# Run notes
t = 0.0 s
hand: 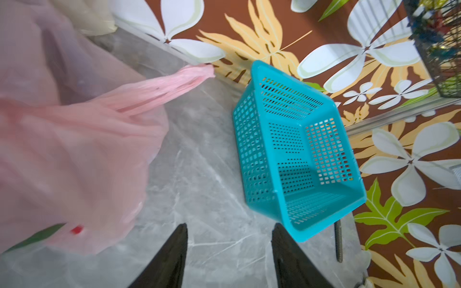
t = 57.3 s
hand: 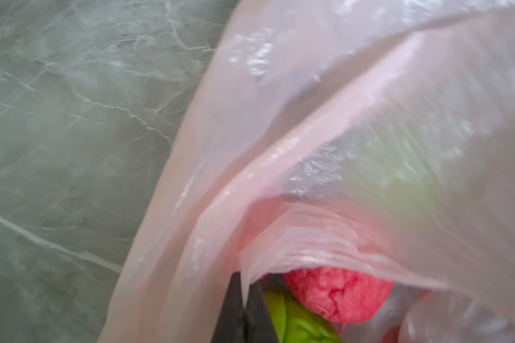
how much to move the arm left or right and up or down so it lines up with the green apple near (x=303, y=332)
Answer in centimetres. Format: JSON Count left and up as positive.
{"left_cm": -3.5, "up_cm": -5.6}
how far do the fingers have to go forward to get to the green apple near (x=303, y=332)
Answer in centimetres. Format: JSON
{"result_cm": 1.4}
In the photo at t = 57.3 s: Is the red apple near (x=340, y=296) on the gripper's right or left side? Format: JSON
{"result": "right"}
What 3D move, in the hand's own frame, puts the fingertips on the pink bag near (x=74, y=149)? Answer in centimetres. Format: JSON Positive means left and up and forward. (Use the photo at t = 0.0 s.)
{"left_cm": 9.8, "up_cm": 3.8, "forward_cm": 2.7}
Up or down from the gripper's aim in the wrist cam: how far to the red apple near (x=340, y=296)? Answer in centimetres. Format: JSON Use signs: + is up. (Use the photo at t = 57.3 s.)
{"up_cm": -4.6}
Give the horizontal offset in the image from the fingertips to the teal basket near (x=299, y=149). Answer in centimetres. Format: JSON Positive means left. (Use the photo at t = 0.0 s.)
{"left_cm": -20.4}
